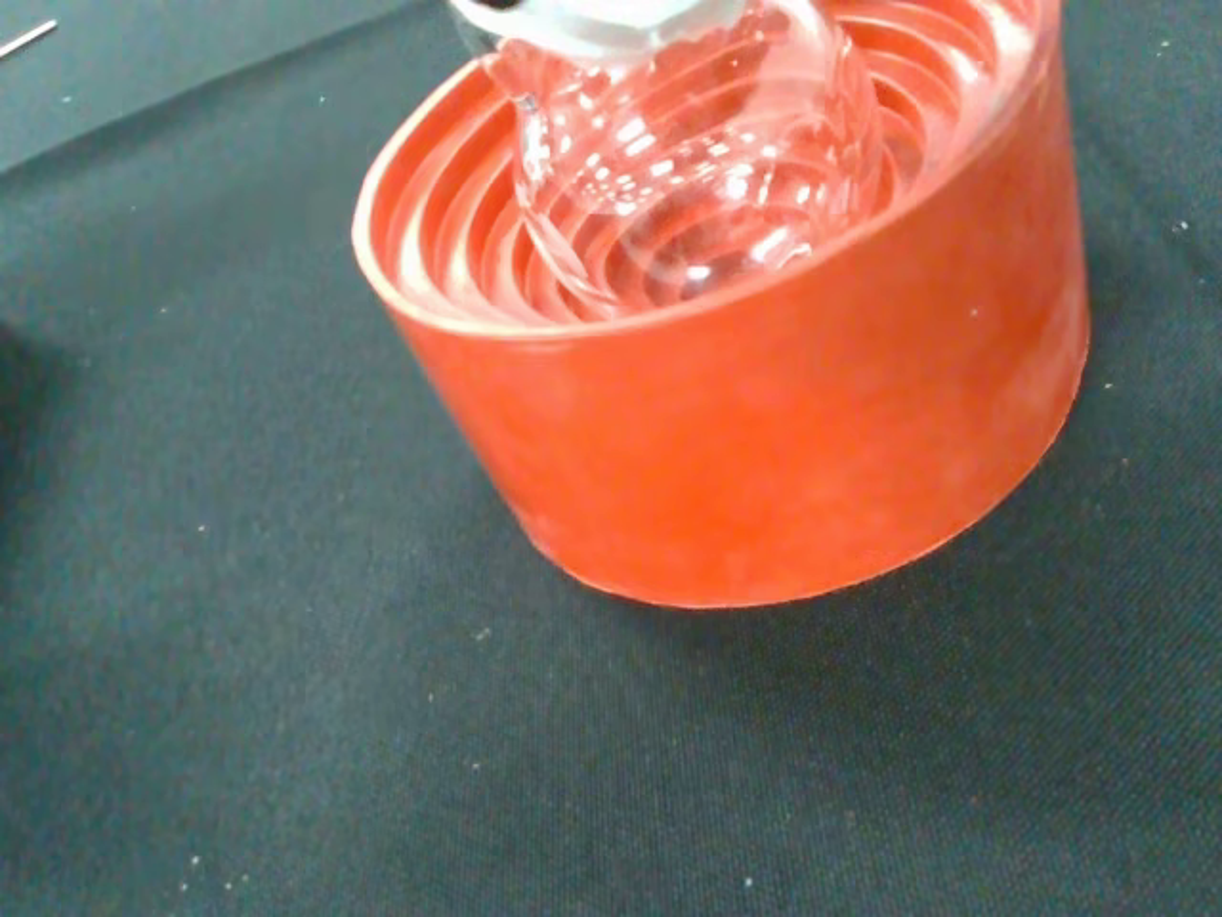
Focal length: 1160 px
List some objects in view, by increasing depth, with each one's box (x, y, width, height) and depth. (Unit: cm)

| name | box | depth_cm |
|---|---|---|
| red round flask stand | [353, 0, 735, 609] | 13.2 |
| clear glass flask | [449, 0, 435, 313] | 15.3 |

